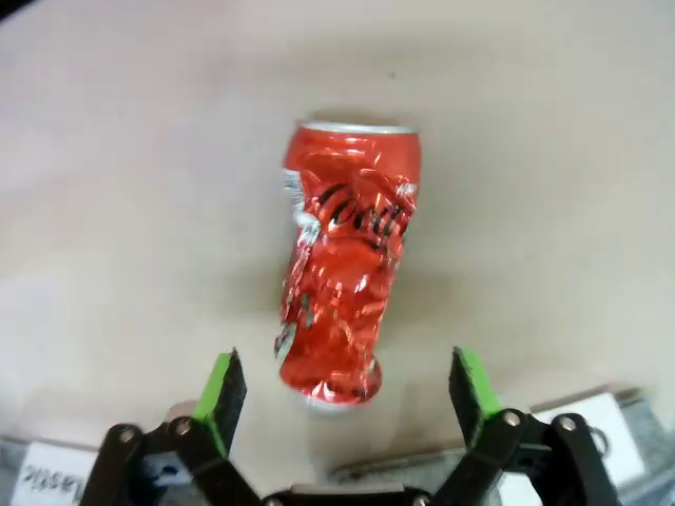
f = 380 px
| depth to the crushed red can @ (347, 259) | 6.0 inches. |
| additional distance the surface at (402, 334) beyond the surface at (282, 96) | 1.7 inches. |
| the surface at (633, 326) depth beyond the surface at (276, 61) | 2.0 inches. |
